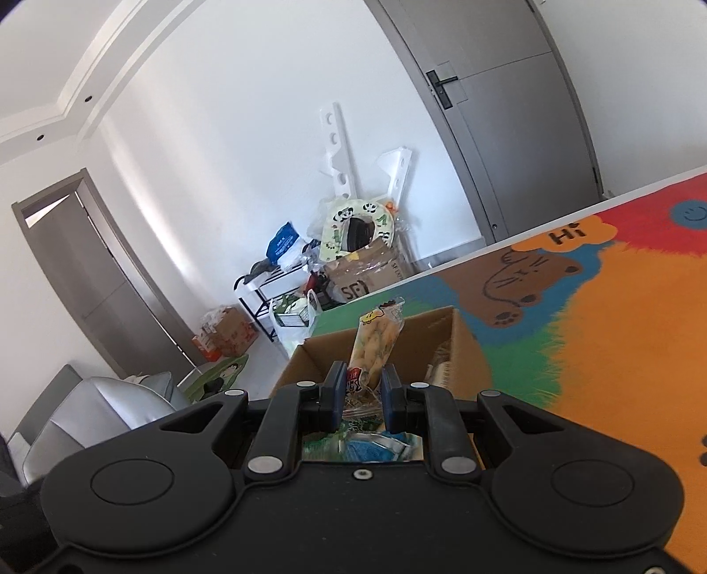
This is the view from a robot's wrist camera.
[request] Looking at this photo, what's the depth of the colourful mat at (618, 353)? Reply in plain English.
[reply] It's about 22 cm away.
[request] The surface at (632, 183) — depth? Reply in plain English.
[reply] 111 cm.
